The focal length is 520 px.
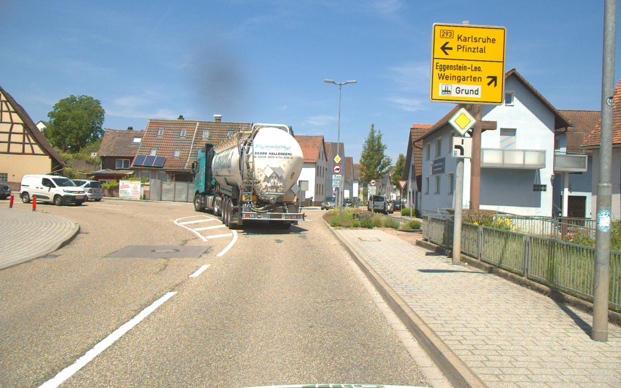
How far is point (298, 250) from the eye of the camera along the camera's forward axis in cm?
1399

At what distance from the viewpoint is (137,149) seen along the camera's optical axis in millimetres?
56756

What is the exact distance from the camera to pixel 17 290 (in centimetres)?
811

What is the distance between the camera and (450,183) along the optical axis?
3440cm

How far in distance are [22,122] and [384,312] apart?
157 ft

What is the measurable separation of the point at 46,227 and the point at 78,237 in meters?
2.79

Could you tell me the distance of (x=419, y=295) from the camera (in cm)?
739

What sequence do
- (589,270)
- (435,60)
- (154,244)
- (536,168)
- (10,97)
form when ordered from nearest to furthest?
1. (589,270)
2. (435,60)
3. (154,244)
4. (536,168)
5. (10,97)

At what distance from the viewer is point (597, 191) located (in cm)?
2163

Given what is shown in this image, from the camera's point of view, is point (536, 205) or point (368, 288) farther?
point (536, 205)

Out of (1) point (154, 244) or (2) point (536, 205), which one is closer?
(1) point (154, 244)

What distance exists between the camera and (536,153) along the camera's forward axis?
30.4 metres

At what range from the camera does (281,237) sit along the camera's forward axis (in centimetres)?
1790

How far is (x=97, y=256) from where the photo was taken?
41.1 feet

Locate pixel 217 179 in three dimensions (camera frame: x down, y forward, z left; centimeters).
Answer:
(-58, 2886, 542)

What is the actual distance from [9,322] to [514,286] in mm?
6930

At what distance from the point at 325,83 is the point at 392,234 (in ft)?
55.3

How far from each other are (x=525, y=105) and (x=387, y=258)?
23.7m

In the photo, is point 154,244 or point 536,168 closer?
point 154,244

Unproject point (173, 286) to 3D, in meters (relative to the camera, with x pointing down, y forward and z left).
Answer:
(1.50, 8.62, 2.34)

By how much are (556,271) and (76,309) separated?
6617 mm

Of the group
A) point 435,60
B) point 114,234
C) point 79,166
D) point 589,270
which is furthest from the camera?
point 79,166

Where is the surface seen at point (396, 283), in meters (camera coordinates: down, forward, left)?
(1.39, 8.24, -1.28)
